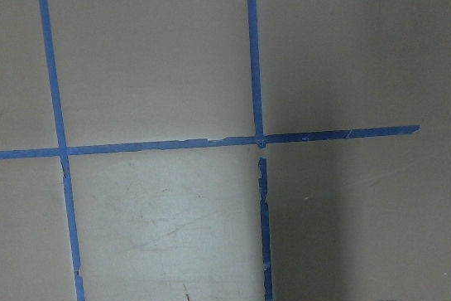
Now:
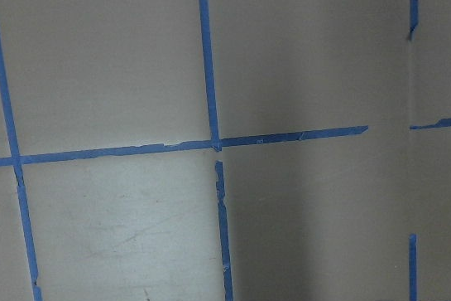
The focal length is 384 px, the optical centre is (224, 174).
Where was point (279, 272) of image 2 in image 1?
[320, 273]
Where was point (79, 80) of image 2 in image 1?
[127, 73]
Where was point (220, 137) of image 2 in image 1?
[264, 133]
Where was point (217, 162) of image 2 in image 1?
[260, 159]
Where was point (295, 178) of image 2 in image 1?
[340, 177]
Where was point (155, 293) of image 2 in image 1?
[193, 289]
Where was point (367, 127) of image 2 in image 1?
[418, 126]
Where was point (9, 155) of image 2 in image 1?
[56, 146]
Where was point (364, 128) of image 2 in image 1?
[415, 128]
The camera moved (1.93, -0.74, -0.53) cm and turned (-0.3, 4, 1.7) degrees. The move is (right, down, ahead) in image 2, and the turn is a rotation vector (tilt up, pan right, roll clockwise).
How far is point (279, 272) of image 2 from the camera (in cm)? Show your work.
Same point in image 1: (320, 273)
Lens distortion: small
With the camera's turn undone = (320, 273) rotated by (0.3, -4, -1.7) degrees = (295, 267)
Disparity in x = 295 - 279 = 16 px
Pixels from centre = 295 - 224 = 71 px
Depth = (focal length * move right - pixels from centre * move ahead) / disparity = (384 * 1.93 - 71 * (-0.53)) / 16 = (741.12 - (-37.63)) / 16 = 778.75 / 16 = 48.7 cm
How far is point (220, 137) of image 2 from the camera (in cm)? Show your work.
Same point in image 1: (264, 133)
Lens distortion: small
With the camera's turn undone = (264, 133) rotated by (0.3, -4, -1.7) degrees = (236, 130)
Disparity in x = 236 - 220 = 16 px
Pixels from centre = 236 - 224 = 12 px
Depth = (focal length * move right - pixels from centre * move ahead) / disparity = (384 * 1.93 - 12 * (-0.53)) / 16 = (741.12 - (-6.36)) / 16 = 747.48 / 16 = 46.7 cm
